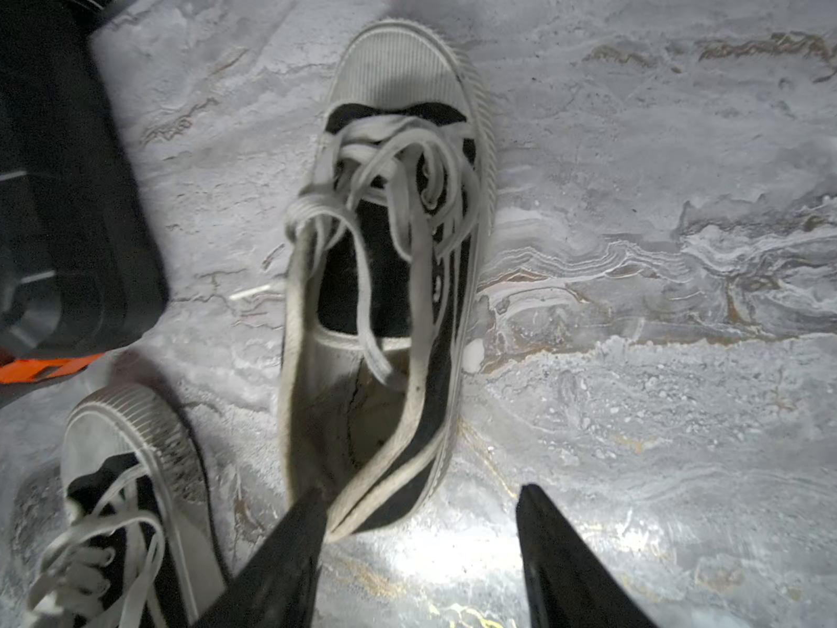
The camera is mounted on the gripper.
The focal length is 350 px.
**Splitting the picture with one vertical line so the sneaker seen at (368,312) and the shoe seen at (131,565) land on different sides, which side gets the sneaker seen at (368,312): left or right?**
right

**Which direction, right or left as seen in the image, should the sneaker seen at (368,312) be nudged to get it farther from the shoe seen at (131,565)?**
right

